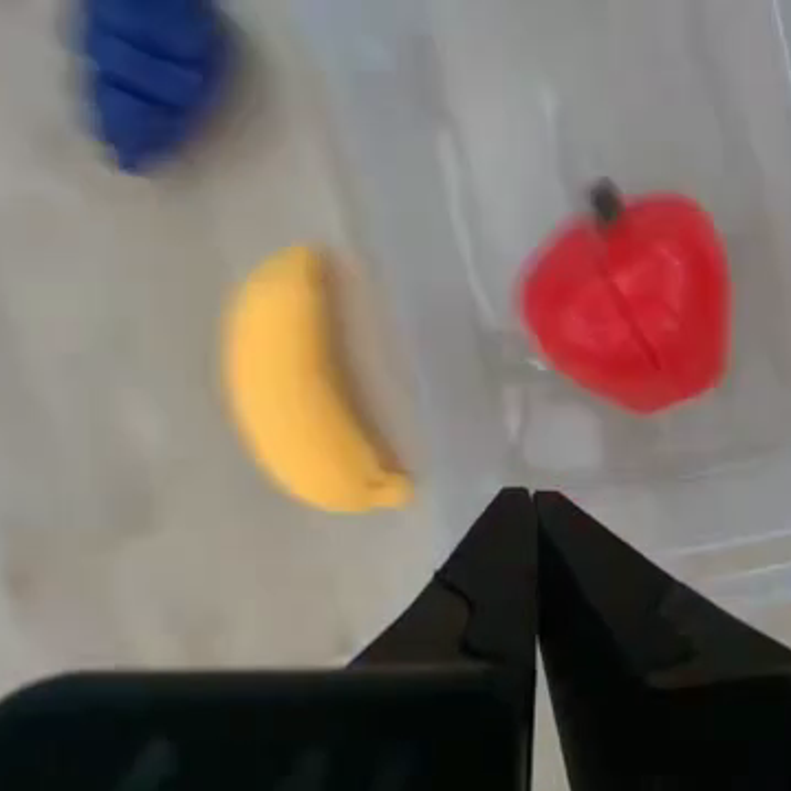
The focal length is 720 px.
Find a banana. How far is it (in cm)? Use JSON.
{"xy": [287, 406], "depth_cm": 22.0}
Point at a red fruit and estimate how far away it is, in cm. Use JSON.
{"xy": [626, 287], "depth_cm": 17.7}
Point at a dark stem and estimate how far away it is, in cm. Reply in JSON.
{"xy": [607, 199], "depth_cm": 18.8}
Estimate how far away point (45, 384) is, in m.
0.274
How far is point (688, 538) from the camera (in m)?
0.238
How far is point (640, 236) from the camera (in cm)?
17.8
